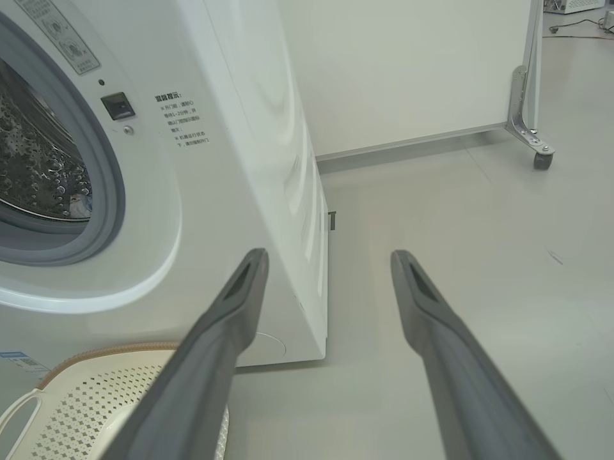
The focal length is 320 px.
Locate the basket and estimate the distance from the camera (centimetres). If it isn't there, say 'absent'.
(99, 397), 53.2 centimeters
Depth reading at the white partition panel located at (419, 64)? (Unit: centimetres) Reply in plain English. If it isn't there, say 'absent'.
86.8 centimeters from the camera.
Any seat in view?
nope
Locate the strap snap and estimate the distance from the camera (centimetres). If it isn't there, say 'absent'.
absent
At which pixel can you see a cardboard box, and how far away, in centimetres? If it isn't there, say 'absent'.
absent
